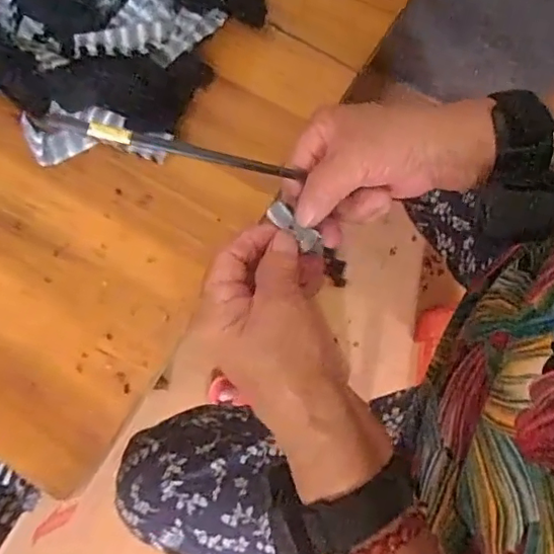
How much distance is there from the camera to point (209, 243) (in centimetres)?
57.7

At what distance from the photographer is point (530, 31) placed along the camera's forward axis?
721 millimetres

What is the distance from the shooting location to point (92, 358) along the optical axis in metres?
0.569

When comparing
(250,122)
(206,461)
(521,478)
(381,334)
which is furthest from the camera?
(381,334)

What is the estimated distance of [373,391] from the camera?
1.005 metres

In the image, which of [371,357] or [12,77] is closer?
[12,77]

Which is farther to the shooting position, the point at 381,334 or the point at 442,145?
the point at 381,334

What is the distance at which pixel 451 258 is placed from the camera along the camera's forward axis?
0.598 m

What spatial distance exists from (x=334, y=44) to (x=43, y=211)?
1.127 feet

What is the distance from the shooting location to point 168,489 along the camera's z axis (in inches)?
21.47

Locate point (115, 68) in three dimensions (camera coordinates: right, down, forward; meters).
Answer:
(-0.158, -0.214, 0.587)

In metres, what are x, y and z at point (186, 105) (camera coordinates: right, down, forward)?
(-0.091, -0.183, 0.603)

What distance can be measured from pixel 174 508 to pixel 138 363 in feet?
0.417

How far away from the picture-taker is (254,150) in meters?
0.601

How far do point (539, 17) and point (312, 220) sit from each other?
0.579m

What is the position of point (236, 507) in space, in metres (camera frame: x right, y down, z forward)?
(-0.027, 0.186, 0.514)

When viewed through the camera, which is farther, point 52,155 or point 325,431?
point 52,155

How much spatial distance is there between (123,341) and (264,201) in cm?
18.3

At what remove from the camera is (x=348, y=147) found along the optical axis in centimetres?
32.4

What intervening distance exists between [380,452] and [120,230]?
0.373 meters

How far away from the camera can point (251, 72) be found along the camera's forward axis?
0.604 m

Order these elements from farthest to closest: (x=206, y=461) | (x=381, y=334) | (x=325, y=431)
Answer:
(x=381, y=334)
(x=206, y=461)
(x=325, y=431)

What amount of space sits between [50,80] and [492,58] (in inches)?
24.41
